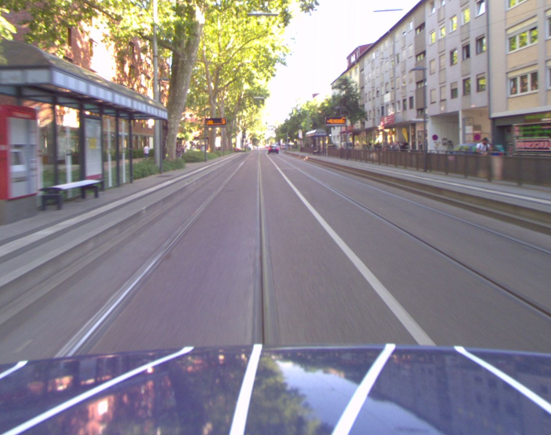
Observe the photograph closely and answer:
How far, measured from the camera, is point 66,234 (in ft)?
20.3

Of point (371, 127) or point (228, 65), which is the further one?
point (371, 127)

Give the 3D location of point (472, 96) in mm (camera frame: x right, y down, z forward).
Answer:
(14938, -9316, 29399)

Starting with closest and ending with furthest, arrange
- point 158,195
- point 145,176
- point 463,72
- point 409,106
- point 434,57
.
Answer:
point 158,195
point 145,176
point 463,72
point 434,57
point 409,106

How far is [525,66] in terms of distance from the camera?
2308 centimetres

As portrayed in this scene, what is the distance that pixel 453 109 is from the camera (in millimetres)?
32446

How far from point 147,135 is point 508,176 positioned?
5198cm

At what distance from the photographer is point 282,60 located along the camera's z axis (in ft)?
151

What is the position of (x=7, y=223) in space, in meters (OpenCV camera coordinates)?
(-4.43, 0.08, 6.37)

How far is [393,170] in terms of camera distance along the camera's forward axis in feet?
62.7

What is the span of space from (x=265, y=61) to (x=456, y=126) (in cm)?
2226

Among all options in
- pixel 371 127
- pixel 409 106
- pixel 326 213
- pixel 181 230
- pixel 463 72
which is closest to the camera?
pixel 181 230

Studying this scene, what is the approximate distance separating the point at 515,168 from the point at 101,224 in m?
10.9

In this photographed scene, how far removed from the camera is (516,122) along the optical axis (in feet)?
81.3

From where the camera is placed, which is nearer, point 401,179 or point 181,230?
point 181,230

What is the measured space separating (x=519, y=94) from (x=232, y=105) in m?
54.8

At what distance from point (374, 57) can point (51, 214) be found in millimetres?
53083

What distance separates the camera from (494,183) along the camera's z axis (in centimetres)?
1236

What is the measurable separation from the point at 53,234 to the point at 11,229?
0.96 meters

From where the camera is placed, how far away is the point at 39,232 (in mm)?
6387

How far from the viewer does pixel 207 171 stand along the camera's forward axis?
19.9m

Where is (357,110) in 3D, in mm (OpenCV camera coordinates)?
(10708, -14090, 50187)
